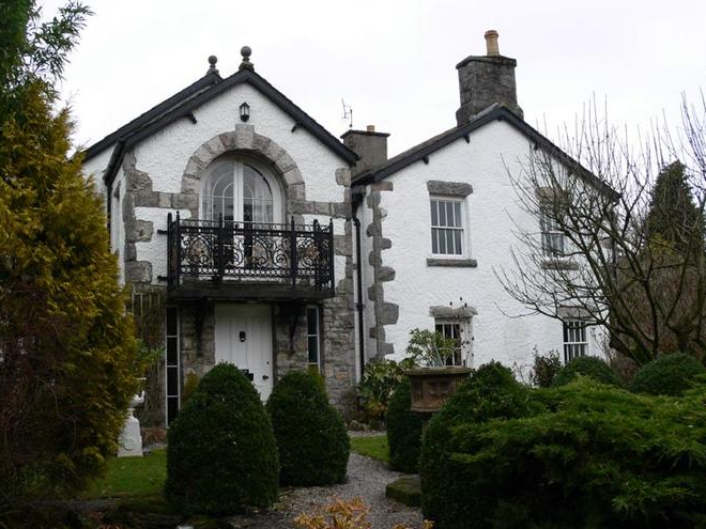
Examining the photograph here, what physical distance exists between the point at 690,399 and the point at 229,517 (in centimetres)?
432

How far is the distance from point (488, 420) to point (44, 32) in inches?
245

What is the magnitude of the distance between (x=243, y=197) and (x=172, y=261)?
6.77 ft

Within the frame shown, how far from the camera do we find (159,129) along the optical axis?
48.0ft

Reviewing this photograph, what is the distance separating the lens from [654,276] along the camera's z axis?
47.5 ft

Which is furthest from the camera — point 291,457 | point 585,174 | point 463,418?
point 585,174

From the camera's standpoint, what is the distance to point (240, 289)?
14.1m

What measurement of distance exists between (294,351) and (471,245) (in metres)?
4.63

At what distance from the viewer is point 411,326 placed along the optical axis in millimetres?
16330

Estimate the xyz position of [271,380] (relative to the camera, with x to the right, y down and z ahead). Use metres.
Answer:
(-1.55, 2.21, 15.07)

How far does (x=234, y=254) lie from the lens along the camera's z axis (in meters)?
14.4

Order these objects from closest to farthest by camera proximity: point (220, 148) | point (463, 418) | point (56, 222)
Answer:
point (463, 418) → point (56, 222) → point (220, 148)

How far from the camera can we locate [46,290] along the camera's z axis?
7.18 metres

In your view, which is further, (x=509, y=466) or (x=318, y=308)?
(x=318, y=308)

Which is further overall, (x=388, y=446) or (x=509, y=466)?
(x=388, y=446)

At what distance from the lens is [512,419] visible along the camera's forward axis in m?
5.58

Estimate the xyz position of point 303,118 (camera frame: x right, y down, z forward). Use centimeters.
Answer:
(-98, -288, 1563)

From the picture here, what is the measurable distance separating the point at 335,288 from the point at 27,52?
326 inches

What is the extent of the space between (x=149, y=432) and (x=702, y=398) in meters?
9.71

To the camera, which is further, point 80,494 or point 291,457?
point 291,457

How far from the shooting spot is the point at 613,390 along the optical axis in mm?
5956

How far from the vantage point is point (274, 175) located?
51.3 feet

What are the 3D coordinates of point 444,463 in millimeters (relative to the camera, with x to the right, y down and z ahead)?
(714, 1554, 6204)
